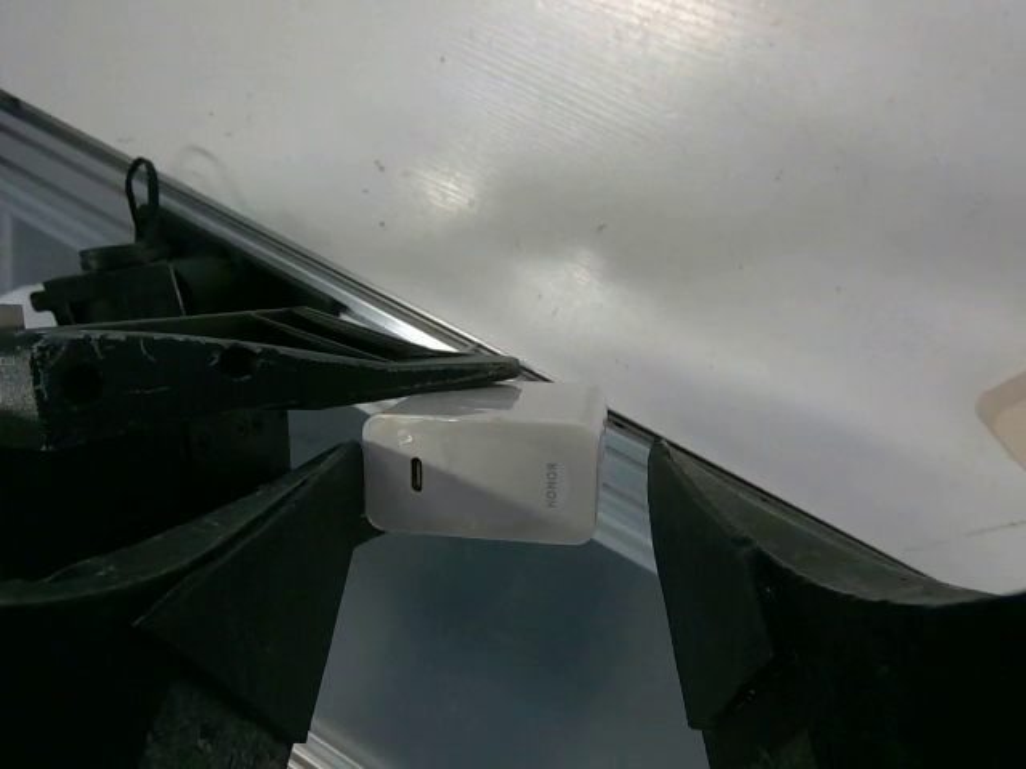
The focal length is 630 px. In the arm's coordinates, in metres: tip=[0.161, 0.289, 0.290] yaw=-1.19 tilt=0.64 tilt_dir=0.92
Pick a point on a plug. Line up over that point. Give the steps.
Plug: at (489, 463)
Where the gripper would land: (503, 459)
Offset right in the image ≈ 0.000 m
Offset up in the image ≈ 0.003 m
Image right, in the arm's axes = (cos(yaw), sin(yaw)) = (cos(-1.19), sin(-1.19)) = (0.372, -0.928)
Image up, in the arm's axes = (-sin(yaw), cos(yaw)) = (0.928, 0.372)
Move = offset right × image right + offset up × image up = 0.000 × (0.372, -0.928) + 0.003 × (0.928, 0.372) = (0.003, 0.001) m
New position = tip + move = (0.161, 0.289) + (0.003, 0.001) = (0.164, 0.290) m
Length of the move = √(0.003² + 0.001²) = 0.003 m
Already lined up (within 0.02 m)? 0.003 < 0.02, so yes
